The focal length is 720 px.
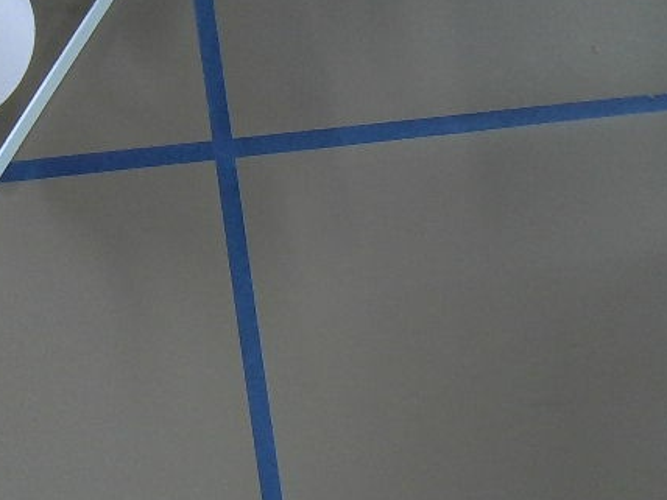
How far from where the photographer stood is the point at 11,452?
345mm

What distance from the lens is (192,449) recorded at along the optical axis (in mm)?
355

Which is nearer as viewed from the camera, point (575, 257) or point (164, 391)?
point (164, 391)

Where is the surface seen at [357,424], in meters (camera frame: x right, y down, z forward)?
(0.012, 0.089, 0.365)

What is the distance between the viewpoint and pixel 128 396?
35.4 centimetres

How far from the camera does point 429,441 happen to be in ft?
1.207

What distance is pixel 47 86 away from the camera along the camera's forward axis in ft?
1.170

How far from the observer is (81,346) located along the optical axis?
1.161 feet

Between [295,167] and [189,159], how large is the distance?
5.3 centimetres

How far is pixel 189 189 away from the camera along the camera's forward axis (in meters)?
0.367

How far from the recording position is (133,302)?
35.9 cm

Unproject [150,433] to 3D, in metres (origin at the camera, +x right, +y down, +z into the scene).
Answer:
(-0.089, 0.090, 0.353)

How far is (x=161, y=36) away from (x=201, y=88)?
0.107 feet

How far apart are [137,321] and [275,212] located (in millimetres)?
87

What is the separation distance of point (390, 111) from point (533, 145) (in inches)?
3.14

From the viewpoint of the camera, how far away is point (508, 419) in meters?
0.373

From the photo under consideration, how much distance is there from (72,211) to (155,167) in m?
0.045

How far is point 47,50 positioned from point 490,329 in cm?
26.3

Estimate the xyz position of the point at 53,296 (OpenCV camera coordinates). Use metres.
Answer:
(-0.136, 0.023, 0.355)

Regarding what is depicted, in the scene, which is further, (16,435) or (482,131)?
(482,131)
